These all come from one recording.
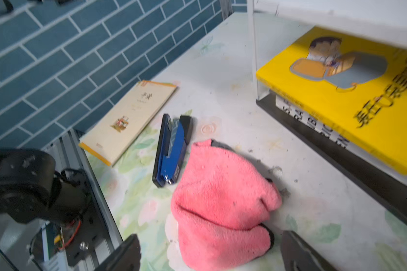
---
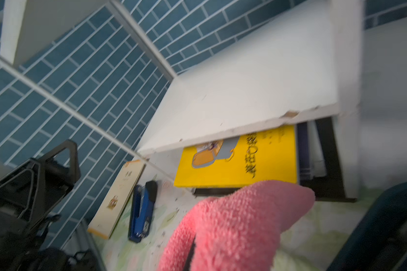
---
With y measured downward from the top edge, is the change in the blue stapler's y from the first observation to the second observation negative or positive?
Positive
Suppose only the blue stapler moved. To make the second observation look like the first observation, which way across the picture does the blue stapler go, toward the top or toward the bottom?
Toward the top
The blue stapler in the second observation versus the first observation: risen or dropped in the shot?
Dropped
